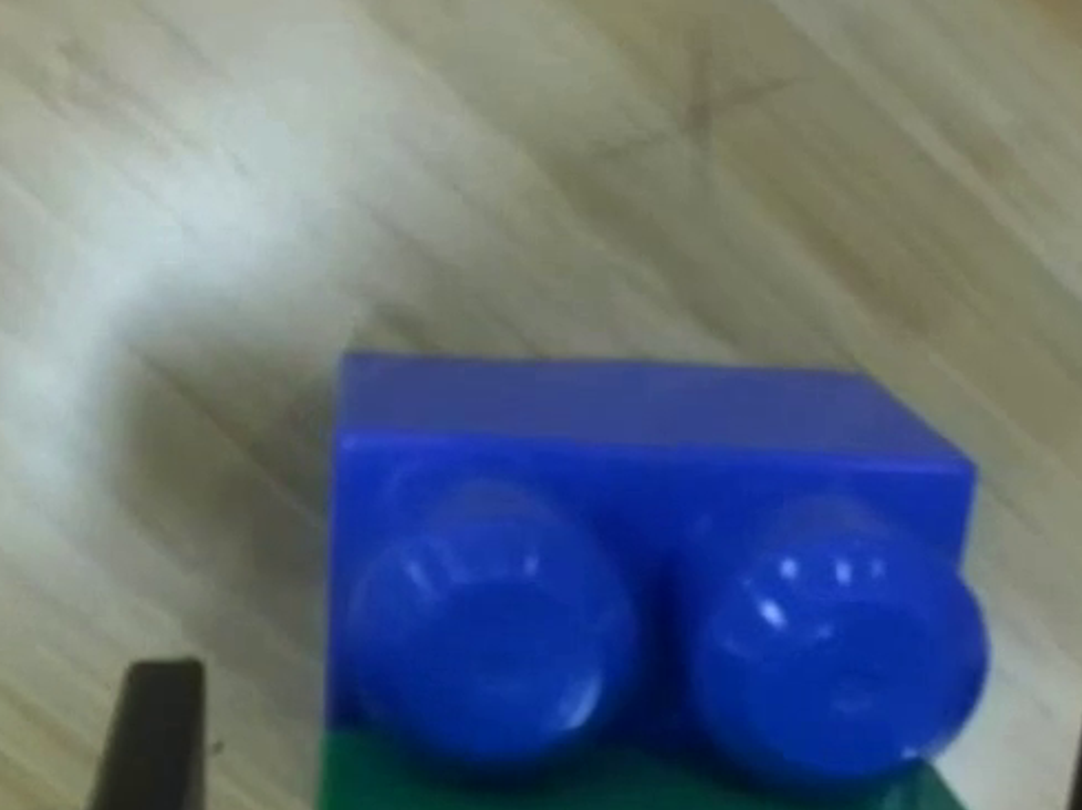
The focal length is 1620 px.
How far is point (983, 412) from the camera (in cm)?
18.8
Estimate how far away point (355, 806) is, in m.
0.137
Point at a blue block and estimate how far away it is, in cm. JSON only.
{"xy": [649, 541], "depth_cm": 14.5}
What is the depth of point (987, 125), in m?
0.177
